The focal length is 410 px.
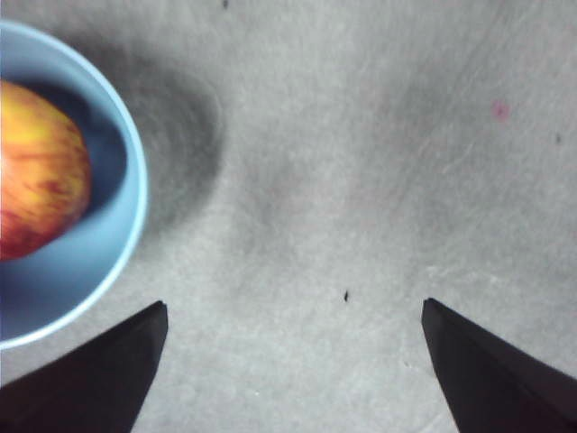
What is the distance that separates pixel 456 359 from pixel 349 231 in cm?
12.0

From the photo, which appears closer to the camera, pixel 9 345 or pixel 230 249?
pixel 9 345

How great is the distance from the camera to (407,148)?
0.221 m

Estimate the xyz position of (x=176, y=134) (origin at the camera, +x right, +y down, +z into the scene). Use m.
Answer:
(-0.061, -0.041, 0.207)

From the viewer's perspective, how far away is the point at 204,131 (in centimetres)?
20.9

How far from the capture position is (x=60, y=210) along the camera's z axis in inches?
6.06

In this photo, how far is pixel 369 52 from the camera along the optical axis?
0.717ft

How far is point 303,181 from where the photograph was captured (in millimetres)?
214

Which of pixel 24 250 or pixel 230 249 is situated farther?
pixel 230 249

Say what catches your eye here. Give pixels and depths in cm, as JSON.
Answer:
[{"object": "apple", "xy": [35, 167], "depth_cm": 14.1}]

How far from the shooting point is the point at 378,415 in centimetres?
21.9

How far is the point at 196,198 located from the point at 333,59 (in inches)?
4.02

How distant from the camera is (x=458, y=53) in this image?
0.734ft

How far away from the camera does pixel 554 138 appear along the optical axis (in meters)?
0.230

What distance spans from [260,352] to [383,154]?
123 mm

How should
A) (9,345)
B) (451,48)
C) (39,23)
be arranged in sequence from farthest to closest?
(451,48)
(39,23)
(9,345)

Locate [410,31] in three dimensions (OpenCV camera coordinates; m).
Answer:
(0.062, -0.100, 0.221)

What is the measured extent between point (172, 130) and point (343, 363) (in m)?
0.150
